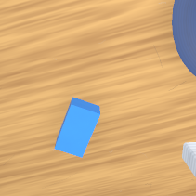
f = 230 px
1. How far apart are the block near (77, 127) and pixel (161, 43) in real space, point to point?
13.5 centimeters
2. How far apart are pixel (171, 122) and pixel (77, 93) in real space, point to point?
12.3 centimeters
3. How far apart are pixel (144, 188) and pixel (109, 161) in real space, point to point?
6.6 centimeters
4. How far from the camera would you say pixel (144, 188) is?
33.5 centimeters
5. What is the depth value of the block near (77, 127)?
27.0 centimeters
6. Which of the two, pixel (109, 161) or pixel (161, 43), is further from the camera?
pixel (109, 161)
